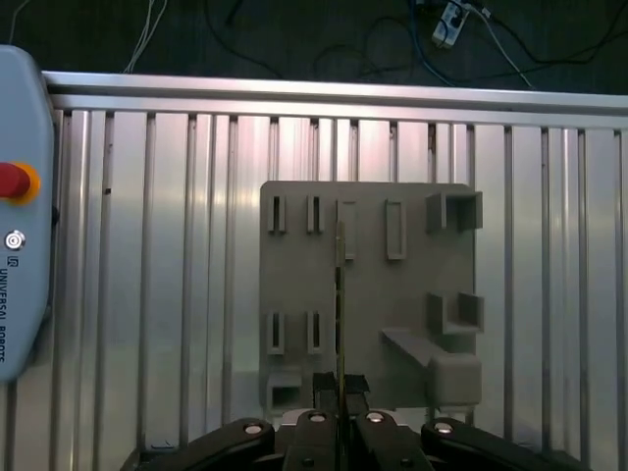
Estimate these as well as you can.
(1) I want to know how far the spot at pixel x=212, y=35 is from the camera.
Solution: 1218 mm.
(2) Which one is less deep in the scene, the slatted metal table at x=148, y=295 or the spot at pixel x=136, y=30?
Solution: The slatted metal table at x=148, y=295.
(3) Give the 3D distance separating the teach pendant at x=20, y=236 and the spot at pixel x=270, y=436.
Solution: 335 mm.
